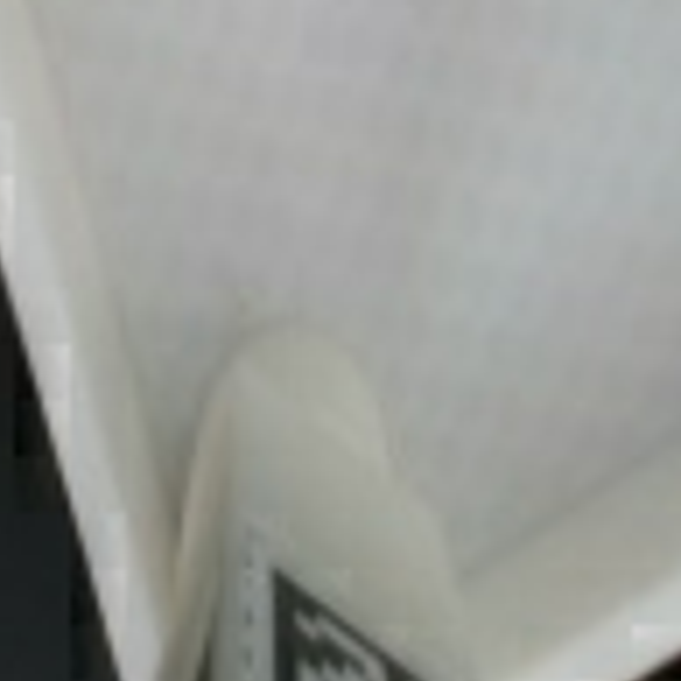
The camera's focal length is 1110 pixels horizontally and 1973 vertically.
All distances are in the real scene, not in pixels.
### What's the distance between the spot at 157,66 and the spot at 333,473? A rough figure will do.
2 inches

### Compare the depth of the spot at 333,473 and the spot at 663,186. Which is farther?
The spot at 663,186

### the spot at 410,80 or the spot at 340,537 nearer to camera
The spot at 340,537

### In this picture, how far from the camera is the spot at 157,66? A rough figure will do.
7 inches

